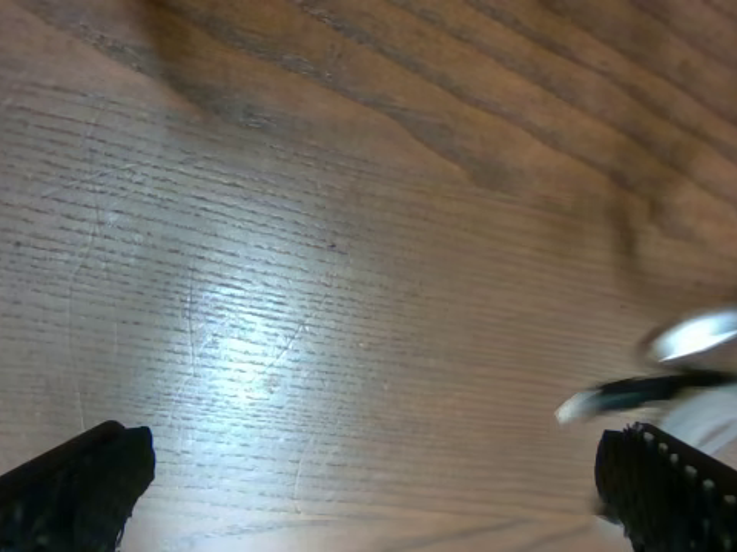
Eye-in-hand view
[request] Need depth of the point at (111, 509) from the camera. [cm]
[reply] 8.1 centimeters
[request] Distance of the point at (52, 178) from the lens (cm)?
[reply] 14.5 centimeters
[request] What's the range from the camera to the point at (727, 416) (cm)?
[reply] 27.6 centimeters
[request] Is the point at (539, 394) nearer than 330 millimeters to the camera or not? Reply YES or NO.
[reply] YES
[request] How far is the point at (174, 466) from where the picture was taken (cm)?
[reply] 20.9 centimeters
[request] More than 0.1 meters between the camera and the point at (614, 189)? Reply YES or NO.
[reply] YES
